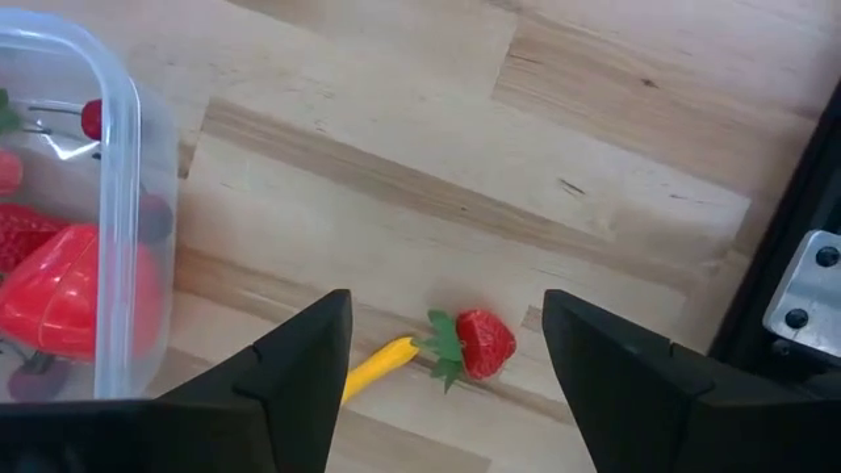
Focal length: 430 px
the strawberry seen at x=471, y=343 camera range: 20.0 cm
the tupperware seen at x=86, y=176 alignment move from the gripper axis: 17.7 cm to the left, then 0.9 cm up
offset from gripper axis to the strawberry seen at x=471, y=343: 1.3 cm to the right, then 6.2 cm down
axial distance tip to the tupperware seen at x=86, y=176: 11.3 cm
